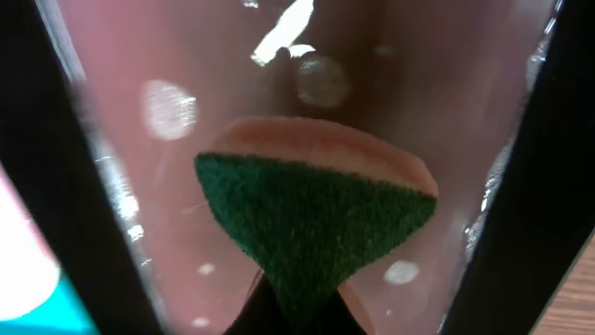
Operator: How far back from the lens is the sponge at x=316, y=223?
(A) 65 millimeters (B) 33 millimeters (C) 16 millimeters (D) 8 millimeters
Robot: A
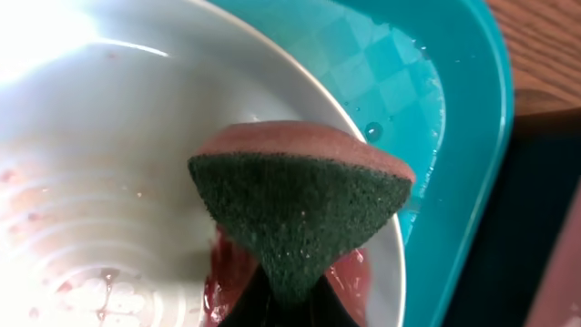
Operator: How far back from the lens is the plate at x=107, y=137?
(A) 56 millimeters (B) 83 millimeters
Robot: B
